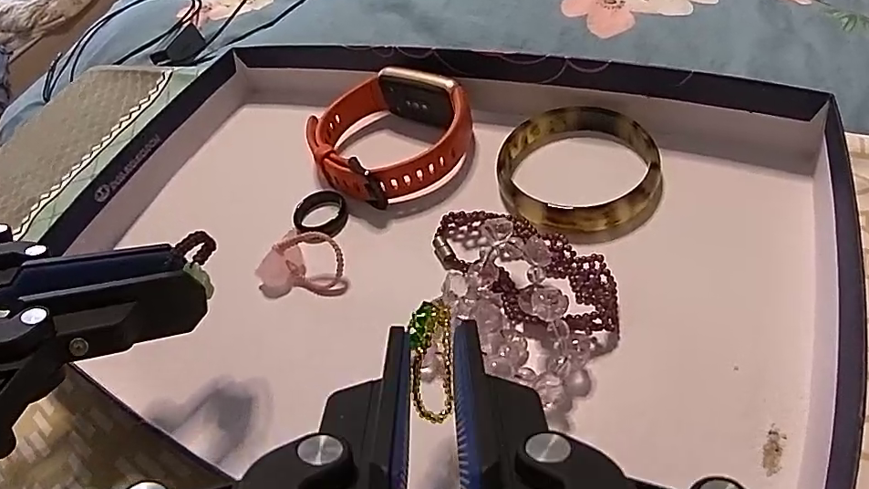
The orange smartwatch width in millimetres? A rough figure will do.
65 millimeters
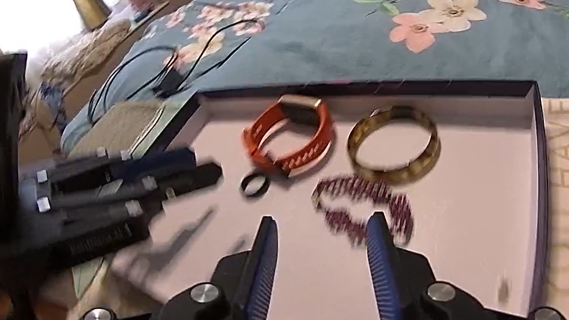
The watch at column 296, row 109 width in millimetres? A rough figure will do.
66 millimeters
